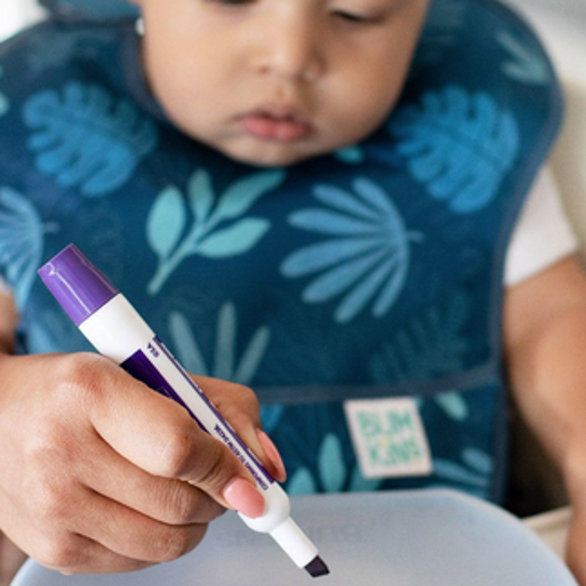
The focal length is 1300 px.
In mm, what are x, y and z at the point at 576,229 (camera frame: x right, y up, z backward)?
(217, 49, -1004)

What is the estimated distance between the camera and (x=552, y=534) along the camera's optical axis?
0.79m

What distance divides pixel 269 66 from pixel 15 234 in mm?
214

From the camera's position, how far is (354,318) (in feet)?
2.99

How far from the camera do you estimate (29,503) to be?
54 centimetres

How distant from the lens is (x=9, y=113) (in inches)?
37.2

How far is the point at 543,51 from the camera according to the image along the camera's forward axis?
1.05m

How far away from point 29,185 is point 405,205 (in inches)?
10.9

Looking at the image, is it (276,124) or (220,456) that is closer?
(220,456)

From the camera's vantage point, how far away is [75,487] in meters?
0.53

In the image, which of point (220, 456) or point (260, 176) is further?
point (260, 176)

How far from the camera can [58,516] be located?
0.54m

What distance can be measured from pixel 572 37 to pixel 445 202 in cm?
161

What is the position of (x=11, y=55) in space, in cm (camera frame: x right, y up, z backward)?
(-22, 18, -98)

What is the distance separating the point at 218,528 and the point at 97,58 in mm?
447

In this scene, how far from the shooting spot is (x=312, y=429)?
2.83ft

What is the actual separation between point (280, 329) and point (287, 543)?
337mm

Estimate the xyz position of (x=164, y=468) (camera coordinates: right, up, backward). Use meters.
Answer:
(-0.05, -0.07, -0.51)

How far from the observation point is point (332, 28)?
2.90 feet

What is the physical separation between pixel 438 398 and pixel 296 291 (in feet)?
0.40
